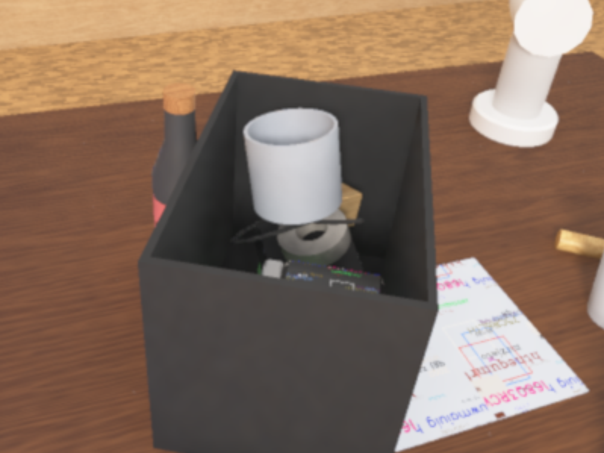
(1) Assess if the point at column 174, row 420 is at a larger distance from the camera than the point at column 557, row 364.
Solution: No.
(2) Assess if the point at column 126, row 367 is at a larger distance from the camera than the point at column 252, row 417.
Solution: Yes.
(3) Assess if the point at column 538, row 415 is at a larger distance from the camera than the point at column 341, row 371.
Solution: Yes.
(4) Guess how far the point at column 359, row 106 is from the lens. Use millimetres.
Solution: ~665 mm.
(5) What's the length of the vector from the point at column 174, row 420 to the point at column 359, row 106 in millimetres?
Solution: ~350 mm.
